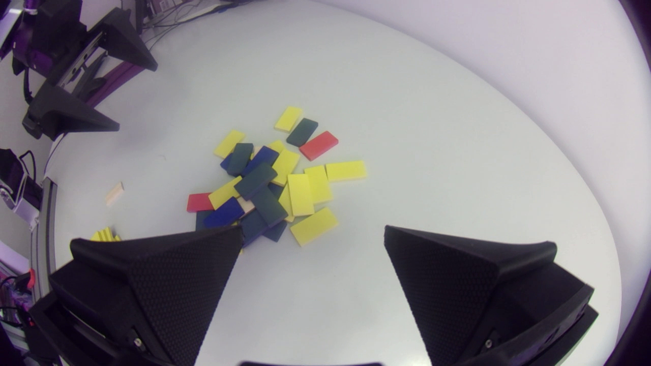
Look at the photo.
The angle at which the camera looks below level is 60 deg.
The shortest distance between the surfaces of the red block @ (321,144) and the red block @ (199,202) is 11.4 cm.
